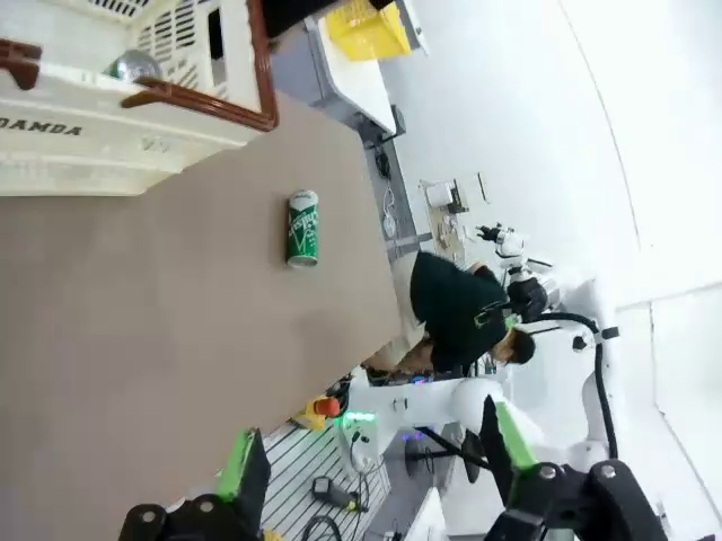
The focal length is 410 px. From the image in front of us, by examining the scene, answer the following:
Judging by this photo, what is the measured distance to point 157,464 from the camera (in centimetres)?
36.5

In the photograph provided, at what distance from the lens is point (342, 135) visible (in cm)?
101.4

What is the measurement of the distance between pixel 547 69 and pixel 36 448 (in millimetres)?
4328

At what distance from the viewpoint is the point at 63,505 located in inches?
9.97

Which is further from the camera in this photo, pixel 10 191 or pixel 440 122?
pixel 440 122

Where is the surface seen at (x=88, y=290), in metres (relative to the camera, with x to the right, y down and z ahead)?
(-0.268, 0.012, 0.341)

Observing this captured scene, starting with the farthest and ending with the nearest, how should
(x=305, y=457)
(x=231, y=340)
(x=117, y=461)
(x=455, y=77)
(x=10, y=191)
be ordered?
(x=455, y=77) > (x=305, y=457) > (x=231, y=340) > (x=117, y=461) > (x=10, y=191)

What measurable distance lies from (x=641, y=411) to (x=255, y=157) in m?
4.338

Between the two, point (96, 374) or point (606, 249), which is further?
point (606, 249)

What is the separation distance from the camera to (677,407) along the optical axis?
320.1cm

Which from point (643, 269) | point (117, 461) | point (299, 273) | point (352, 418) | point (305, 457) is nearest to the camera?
point (117, 461)

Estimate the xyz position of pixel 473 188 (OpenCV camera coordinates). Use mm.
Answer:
(885, -708, 3129)

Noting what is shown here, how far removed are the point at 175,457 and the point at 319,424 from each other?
45.4cm

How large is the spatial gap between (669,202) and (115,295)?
4165 mm

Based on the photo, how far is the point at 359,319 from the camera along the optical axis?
35.40 inches

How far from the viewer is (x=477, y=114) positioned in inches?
149.15

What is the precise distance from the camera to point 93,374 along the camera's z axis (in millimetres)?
325

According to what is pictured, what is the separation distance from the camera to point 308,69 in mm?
1098

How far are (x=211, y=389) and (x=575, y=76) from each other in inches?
162.25

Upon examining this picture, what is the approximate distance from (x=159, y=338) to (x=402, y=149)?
4.182 m

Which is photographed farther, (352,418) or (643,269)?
(643,269)

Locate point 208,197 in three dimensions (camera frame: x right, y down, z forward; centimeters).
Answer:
(-21.1, -11.0, 52.9)

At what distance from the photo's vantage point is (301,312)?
2.278 feet
